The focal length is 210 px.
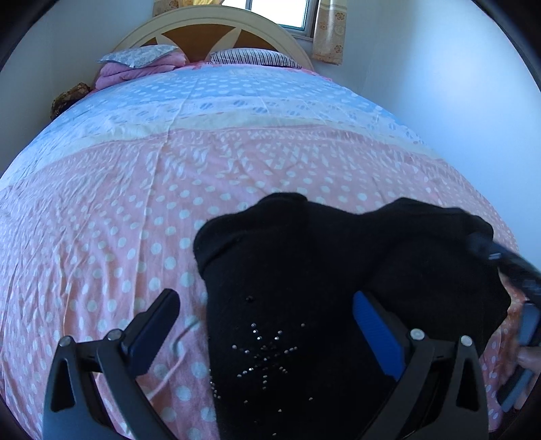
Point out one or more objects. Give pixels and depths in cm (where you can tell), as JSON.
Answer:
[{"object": "pink dotted bedsheet", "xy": [101, 220], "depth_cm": 16.3}, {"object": "headboard", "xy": [216, 24]}, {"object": "striped pillow", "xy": [254, 56], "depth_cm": 102.9}, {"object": "window", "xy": [280, 13]}]

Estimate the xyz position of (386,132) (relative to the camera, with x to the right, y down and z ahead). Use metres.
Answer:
(0.314, -0.254, 0.425)

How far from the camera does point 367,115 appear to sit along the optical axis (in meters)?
0.494

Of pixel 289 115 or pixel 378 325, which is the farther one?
pixel 289 115

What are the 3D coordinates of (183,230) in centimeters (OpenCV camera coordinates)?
(-6.5, 0.0, 15.8)

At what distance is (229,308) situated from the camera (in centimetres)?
10.1

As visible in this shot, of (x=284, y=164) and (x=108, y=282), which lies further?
(x=284, y=164)

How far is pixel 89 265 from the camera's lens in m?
0.129

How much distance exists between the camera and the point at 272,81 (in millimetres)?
623

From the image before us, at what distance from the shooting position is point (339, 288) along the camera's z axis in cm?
10.9

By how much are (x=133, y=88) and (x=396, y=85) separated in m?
1.980

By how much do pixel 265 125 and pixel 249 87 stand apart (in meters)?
0.332

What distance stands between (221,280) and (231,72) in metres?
0.969

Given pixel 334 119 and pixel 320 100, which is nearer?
pixel 334 119

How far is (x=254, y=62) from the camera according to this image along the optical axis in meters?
1.039

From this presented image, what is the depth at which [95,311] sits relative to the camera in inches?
4.16

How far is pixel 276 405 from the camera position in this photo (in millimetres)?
77

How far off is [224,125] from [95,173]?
0.704 feet
